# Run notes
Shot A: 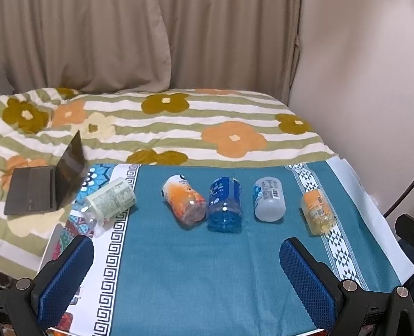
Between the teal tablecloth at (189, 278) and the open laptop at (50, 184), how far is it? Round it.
Roughly 70 cm.
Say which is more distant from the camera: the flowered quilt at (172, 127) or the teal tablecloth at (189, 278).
The flowered quilt is the farther one.
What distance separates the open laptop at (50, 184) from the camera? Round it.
The camera is 70 cm from the open laptop at (50, 184).
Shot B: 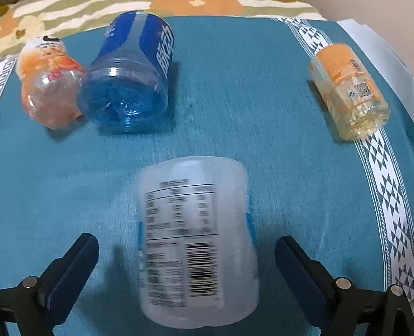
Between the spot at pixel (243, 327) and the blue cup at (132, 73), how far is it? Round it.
Roughly 18 cm.
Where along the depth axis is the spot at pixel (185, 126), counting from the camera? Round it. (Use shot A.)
Roughly 102 cm.
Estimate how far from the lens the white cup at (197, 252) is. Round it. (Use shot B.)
Around 8 cm.
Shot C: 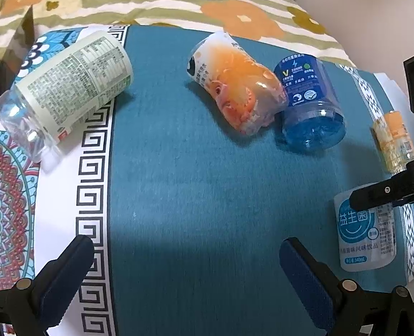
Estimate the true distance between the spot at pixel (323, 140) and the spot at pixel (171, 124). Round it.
Straight line: 15 cm.
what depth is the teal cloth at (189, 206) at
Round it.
It's 17 cm away.
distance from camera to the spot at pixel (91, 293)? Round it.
I'd estimate 12 cm.
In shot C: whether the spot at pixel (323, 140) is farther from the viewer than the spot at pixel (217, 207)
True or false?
True.
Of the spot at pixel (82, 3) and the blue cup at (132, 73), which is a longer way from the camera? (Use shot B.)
That's the spot at pixel (82, 3).
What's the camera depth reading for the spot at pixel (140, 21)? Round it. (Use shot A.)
Its depth is about 110 cm.
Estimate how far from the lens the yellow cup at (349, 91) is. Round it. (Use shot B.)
I'd say 15 cm.
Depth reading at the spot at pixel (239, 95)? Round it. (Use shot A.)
The spot at pixel (239, 95) sits about 136 cm away.
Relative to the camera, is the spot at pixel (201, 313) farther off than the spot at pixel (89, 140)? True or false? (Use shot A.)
False.
